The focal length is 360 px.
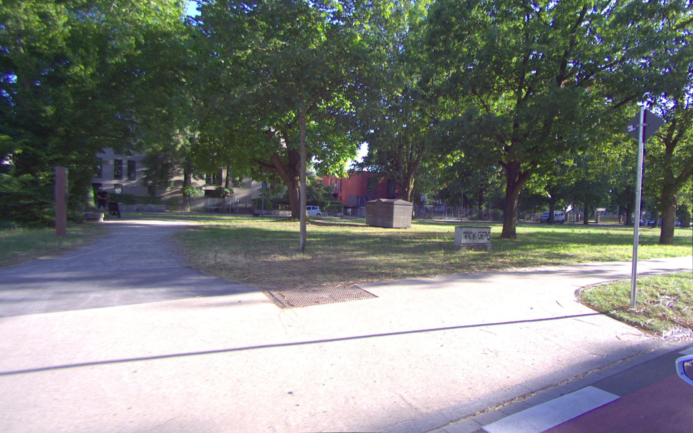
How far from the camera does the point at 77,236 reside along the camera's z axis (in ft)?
29.8

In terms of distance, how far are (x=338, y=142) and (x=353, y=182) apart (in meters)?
46.5

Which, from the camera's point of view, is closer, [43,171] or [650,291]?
[650,291]

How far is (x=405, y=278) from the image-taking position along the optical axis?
6714mm

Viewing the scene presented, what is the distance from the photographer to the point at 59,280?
17.9 feet

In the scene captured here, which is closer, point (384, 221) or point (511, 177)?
point (511, 177)

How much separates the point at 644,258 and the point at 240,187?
1861 inches

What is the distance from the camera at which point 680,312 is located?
5.48m

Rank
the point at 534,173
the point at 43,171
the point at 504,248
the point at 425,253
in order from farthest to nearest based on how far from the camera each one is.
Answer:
1. the point at 534,173
2. the point at 43,171
3. the point at 504,248
4. the point at 425,253

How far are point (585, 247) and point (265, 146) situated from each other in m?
14.2

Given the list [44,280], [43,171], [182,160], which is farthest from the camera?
[182,160]

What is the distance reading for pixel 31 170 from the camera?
42.3 ft

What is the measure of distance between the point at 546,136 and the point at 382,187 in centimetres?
5888

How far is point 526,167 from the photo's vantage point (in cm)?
1485

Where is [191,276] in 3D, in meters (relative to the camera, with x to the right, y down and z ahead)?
(-2.67, 0.94, 6.01)

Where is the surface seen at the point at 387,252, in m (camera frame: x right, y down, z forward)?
(1.03, 0.85, 9.44)

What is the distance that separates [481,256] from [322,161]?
46.0 ft

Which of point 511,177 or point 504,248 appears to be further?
point 511,177

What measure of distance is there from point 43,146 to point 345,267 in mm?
12078

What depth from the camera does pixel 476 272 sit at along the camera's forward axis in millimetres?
7528

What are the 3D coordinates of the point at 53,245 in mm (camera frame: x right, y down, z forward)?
(-6649, 569, 7981)

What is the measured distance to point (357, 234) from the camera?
13.5m

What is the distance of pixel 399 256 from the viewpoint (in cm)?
896
